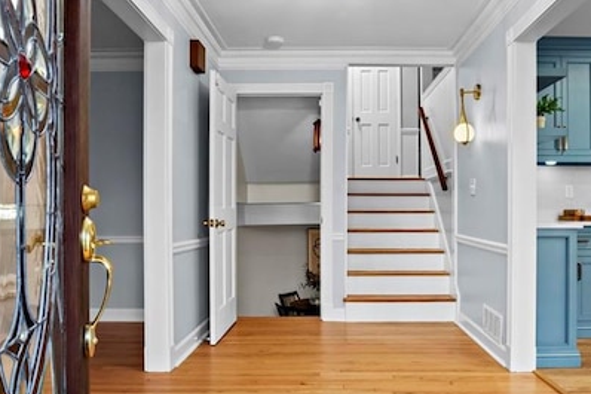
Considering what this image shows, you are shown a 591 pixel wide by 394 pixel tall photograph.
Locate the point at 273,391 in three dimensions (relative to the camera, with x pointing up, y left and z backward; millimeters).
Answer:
(-1036, 109, -3023)

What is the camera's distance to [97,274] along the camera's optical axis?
5158mm

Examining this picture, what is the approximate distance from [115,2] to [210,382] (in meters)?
2.06

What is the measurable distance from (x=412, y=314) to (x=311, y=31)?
242 cm

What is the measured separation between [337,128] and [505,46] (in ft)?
5.82

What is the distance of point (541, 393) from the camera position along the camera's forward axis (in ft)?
9.24

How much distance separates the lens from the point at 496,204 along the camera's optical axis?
11.8 ft

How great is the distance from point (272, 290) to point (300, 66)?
297 centimetres

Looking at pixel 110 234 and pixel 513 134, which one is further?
pixel 110 234

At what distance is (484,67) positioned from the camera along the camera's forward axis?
3941 mm

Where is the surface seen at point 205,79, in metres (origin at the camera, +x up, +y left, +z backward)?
(0.92, 0.69, -4.59)

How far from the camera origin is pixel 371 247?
18.0ft

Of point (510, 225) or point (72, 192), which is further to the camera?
point (510, 225)

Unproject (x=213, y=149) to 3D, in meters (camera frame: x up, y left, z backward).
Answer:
(0.33, 0.57, -4.10)

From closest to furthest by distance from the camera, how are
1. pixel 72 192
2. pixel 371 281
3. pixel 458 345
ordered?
pixel 72 192
pixel 458 345
pixel 371 281

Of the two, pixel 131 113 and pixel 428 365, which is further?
pixel 131 113

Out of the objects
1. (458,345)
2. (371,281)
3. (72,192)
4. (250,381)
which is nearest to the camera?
(72,192)

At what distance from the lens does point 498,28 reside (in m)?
3.61

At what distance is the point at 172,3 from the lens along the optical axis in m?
3.57

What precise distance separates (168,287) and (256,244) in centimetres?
333

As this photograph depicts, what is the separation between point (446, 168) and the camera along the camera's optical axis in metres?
5.38

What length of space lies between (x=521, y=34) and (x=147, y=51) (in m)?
2.22

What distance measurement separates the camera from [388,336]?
418 centimetres
